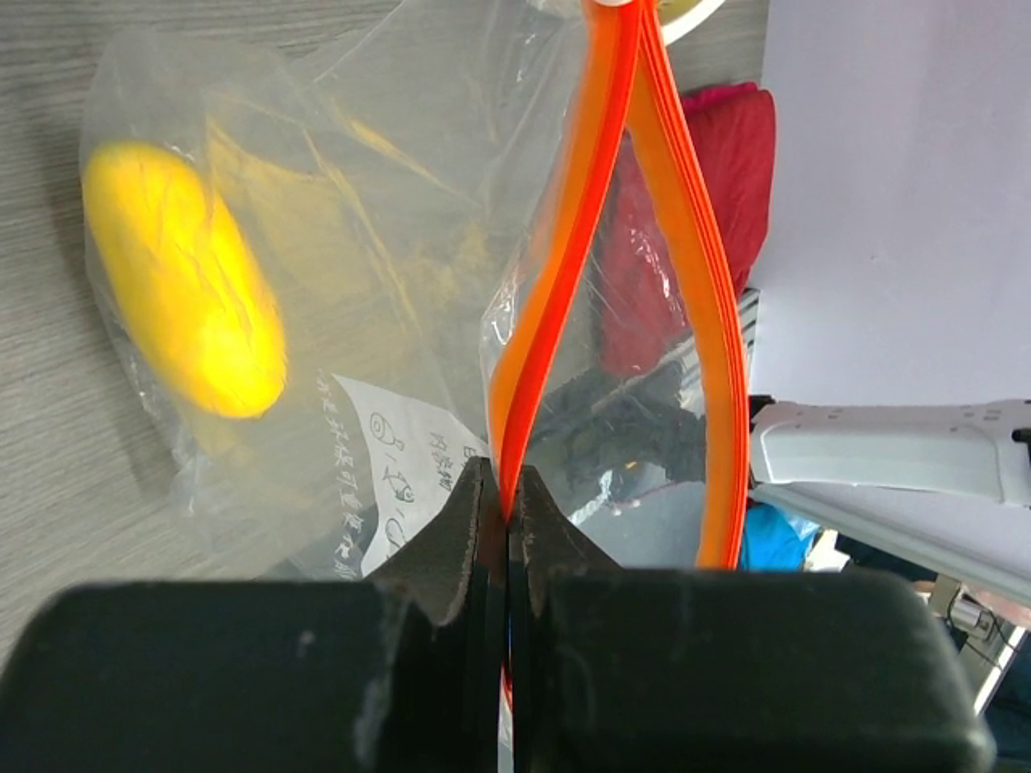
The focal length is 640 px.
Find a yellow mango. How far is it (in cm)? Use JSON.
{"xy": [195, 301], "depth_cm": 24.5}
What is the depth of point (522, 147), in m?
0.43
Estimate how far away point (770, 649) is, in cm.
3.2
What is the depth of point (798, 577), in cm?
3.4
